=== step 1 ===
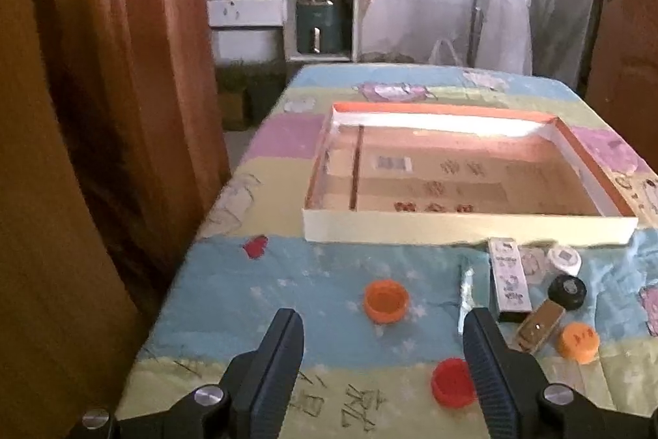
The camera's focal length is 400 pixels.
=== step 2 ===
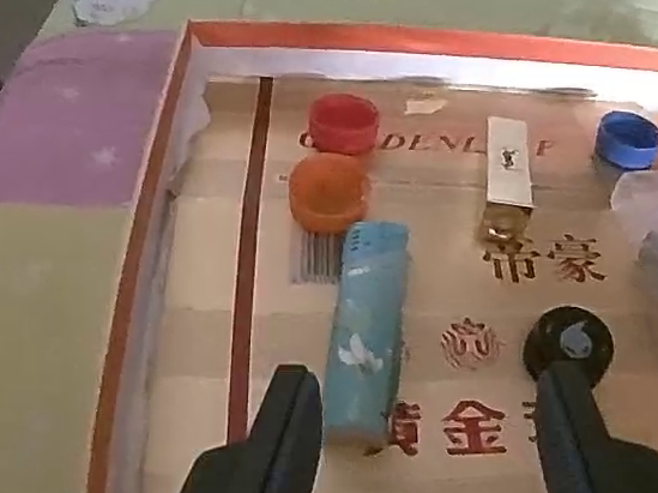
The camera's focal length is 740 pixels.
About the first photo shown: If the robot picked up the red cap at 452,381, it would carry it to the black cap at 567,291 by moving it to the right in the frame.
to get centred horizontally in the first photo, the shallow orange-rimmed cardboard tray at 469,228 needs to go left.
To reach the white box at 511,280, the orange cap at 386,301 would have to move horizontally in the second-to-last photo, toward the right.
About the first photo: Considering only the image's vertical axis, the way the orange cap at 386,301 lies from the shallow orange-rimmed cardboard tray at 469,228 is down.
